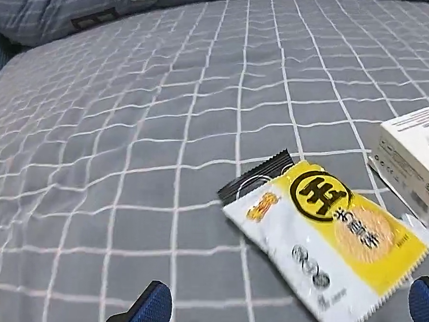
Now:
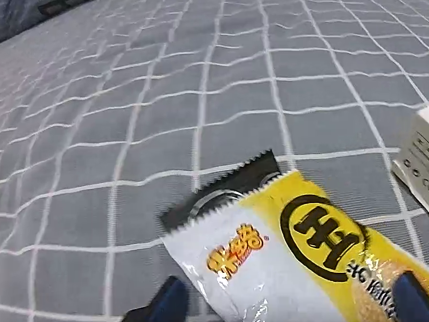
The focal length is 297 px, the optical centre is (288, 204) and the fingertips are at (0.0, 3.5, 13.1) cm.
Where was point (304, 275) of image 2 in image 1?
[303, 220]
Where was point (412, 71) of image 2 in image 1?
[392, 96]
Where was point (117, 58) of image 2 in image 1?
[164, 77]
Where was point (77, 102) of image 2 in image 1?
[135, 109]
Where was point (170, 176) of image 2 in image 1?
[219, 163]
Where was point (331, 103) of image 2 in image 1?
[330, 120]
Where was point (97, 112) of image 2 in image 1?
[155, 118]
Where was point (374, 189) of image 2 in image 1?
[355, 174]
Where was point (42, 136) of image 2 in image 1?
[106, 132]
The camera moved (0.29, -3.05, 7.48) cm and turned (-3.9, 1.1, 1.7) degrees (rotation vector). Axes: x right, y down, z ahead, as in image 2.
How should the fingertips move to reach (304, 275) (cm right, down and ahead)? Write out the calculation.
In image 1: (303, 220)
Lens distortion: small
Without the rotation = (303, 220) rotated by (3.9, -1.1, -1.7) degrees = (297, 199)
Shift in y = 199 - 275 = -76 px
Pixels from centre = 199 - 204 = -5 px
Depth = (focal length * move down - pixels from centre * move ahead) / shift = (297 * (-3.05) - (-5) * 7.48) / (-76) = (-905.85 - (-37.4)) / (-76) = -868.45 / (-76) = 11.4 cm
Right of the camera = (x - centre x) * depth / focal length = (304 - 288) * 11.4 / 297 = 0.6 cm
Down from the camera = (y - centre y) * depth / focal length = (275 - 204) * 11.4 / 297 = 2.7 cm
Offset = (right, down, depth) - fingertips = (0.6, 2.7, 11.4) - (0.0, 3.5, 13.1) = (0.6, -0.8, -1.7) cm
Would closing now pinch that exact spot? maybe
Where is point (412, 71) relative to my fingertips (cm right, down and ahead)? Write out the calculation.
In image 1: (392, 96)
Lens distortion: too large to triangulate
Depth by eye ~ 19.8 cm
Right of the camera ~ 9.5 cm
Down from the camera ~ -10.2 cm
Offset = (right, down, depth) - fingertips = (9.5, -10.2, 19.8) - (0.0, 3.5, 13.1) = (9.5, -13.7, 6.7) cm
Would closing now pinch that exact spot? no
